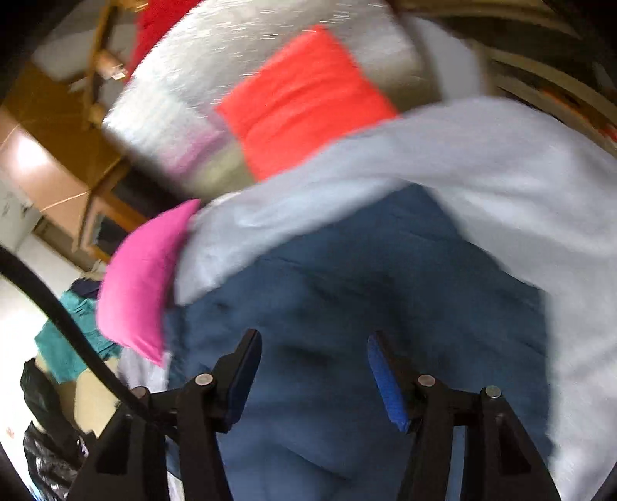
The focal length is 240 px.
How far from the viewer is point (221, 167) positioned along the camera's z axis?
79.6 centimetres

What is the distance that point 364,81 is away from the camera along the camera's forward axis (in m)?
0.438

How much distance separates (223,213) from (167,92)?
52.7 cm

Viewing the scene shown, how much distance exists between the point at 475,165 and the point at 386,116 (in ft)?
1.026

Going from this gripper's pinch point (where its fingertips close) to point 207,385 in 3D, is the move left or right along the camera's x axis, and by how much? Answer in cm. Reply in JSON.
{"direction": "left", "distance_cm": 3.7}

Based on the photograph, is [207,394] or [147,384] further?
[147,384]

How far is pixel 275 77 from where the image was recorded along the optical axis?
47.5 centimetres

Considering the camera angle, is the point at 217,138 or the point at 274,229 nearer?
the point at 274,229

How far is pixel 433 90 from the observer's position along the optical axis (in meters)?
0.526

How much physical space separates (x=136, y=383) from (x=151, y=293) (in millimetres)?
333

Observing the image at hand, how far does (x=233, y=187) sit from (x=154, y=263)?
21.48 inches

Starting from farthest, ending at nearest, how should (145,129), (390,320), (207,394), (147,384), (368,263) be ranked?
(145,129)
(147,384)
(368,263)
(390,320)
(207,394)

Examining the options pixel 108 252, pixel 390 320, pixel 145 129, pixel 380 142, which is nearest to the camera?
pixel 390 320

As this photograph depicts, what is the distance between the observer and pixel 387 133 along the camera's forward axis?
0.374 m

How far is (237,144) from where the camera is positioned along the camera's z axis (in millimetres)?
723

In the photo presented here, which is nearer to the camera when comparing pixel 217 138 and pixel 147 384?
pixel 147 384

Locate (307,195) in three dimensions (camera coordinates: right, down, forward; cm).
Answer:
(-0.7, -12.9, 38.9)

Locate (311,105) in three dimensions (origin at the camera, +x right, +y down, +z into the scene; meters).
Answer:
(-0.001, -0.397, 0.469)

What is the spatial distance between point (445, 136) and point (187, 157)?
2.748 ft

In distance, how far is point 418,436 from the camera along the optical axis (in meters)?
0.052

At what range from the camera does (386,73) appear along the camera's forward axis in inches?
19.52

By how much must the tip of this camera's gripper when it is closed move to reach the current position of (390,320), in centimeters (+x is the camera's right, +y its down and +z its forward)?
(6.2, 0.3, 5.2)

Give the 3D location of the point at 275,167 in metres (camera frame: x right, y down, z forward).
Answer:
(-0.093, -0.261, 0.551)

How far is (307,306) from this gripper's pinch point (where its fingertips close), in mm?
92

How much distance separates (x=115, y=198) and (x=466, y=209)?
101.4 cm

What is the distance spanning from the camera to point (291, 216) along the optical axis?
1.295ft

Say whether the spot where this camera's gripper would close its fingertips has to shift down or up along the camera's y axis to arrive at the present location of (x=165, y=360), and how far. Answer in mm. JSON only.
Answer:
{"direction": "down", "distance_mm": 164}
